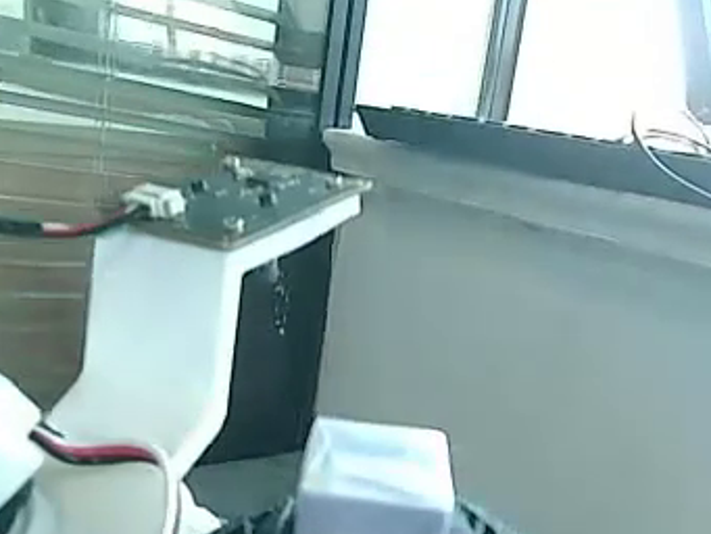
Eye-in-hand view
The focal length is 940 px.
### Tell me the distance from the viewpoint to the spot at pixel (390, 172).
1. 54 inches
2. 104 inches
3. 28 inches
3. 28 inches

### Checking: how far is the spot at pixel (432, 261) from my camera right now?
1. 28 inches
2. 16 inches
1. 28 inches

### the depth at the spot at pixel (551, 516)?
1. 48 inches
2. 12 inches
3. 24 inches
3. 24 inches

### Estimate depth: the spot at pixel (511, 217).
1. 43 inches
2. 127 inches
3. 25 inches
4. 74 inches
3. 25 inches

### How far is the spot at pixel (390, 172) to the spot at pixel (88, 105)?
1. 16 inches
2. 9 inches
2. 9 inches

